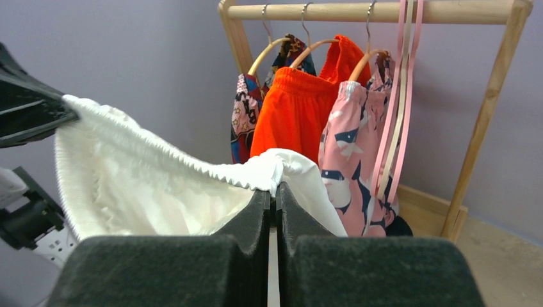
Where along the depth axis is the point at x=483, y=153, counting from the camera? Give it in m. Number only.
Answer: 0.641
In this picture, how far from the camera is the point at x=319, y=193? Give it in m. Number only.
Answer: 0.169
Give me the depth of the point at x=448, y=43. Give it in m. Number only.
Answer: 0.561
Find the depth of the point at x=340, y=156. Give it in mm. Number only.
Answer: 398
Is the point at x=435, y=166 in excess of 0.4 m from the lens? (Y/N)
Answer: Y.
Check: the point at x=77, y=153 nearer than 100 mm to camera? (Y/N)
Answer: N.
